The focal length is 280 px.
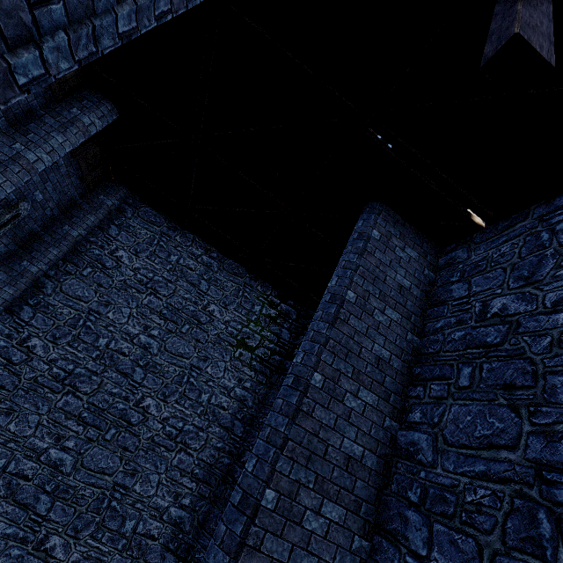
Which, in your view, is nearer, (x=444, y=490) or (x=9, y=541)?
(x=444, y=490)

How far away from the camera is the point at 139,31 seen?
2002mm

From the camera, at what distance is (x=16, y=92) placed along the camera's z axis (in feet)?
4.92

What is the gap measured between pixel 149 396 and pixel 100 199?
6614mm

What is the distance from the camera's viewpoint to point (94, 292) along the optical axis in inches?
346

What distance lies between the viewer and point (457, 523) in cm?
291

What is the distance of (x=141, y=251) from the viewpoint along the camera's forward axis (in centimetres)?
972

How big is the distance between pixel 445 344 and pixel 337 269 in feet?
6.90

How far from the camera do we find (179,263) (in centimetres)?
1007

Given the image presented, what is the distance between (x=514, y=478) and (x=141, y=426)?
861cm

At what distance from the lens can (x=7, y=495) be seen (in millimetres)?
6727

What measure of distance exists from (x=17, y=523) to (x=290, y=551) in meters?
7.67

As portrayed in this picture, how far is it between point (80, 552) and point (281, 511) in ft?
23.7

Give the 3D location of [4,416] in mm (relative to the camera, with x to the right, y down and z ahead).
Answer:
(-7022, 3427, 7145)

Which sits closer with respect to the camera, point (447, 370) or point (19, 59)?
point (19, 59)

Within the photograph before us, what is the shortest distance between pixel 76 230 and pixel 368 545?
34.4 feet

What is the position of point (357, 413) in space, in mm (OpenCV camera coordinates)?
(1103, 1920, 4082)

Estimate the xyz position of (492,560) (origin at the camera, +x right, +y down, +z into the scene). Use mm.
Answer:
(1889, 2504, 2523)

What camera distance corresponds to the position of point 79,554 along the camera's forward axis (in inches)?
270

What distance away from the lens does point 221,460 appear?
28.1 ft

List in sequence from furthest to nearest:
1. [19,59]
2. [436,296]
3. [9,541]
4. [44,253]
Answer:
[44,253] → [9,541] → [436,296] → [19,59]

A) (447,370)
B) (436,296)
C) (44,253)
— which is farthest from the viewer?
(44,253)

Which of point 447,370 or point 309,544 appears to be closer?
point 309,544
